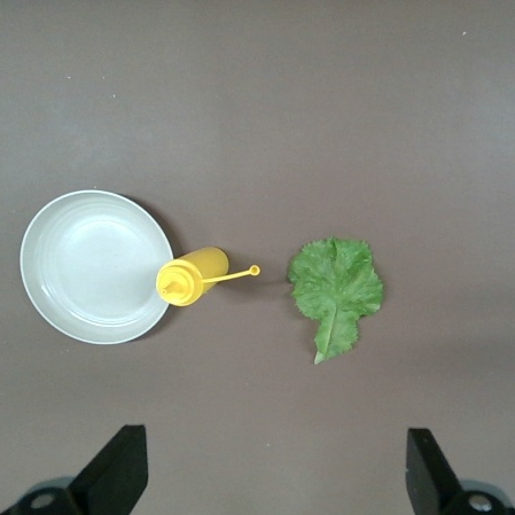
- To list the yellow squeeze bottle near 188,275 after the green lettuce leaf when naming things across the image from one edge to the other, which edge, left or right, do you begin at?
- right
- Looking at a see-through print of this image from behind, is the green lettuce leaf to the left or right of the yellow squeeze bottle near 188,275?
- left
